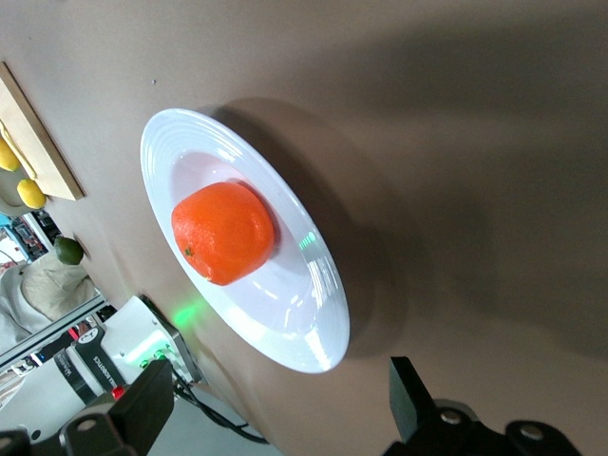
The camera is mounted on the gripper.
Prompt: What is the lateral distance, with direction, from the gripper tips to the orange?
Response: left 4.2 cm

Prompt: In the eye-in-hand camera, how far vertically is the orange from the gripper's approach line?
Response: up 5.5 cm

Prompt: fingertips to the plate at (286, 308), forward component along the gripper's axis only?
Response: approximately 12.6 cm

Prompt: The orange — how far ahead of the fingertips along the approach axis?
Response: approximately 7.9 cm

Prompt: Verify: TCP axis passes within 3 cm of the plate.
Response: yes

